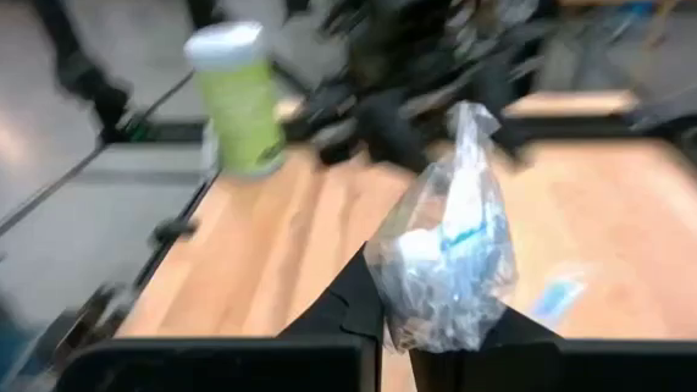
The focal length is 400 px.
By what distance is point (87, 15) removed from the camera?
16.859 feet

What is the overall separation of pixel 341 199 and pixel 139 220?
1.67m

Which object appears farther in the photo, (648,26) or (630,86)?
(648,26)

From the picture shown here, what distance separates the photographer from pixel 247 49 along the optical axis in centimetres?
52.2

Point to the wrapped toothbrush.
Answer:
(429,303)

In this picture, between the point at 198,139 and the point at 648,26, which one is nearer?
the point at 198,139

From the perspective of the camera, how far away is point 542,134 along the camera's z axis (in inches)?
25.46

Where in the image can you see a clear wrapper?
(443, 254)

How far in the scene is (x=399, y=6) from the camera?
23.7 cm

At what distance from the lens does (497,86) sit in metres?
0.26

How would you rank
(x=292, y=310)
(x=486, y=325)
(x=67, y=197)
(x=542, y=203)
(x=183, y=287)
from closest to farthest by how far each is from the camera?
(x=486, y=325) < (x=292, y=310) < (x=183, y=287) < (x=542, y=203) < (x=67, y=197)

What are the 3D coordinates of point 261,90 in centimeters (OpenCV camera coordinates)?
(-12.5, -15.1, 56.3)

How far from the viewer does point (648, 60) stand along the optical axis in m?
2.93

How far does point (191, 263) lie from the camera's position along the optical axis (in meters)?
0.50

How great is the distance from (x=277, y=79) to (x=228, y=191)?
0.20 m

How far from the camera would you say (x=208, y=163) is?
0.65 meters

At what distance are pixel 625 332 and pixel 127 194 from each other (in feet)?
7.36

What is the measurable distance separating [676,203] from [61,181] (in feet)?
8.79

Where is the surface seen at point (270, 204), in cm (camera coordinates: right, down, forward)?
(-11.4, 1.2, 57.7)
